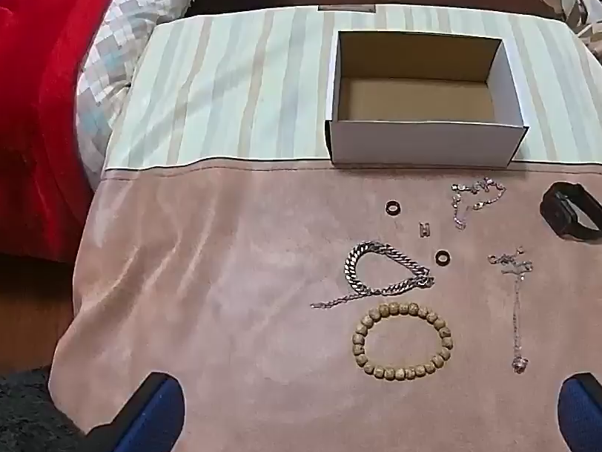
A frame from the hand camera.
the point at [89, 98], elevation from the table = 1.9 centimeters
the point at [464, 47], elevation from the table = 5.4 centimeters
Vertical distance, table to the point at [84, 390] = 0.0 centimeters
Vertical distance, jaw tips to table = 25.0 centimeters
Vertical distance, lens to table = 38.4 centimeters
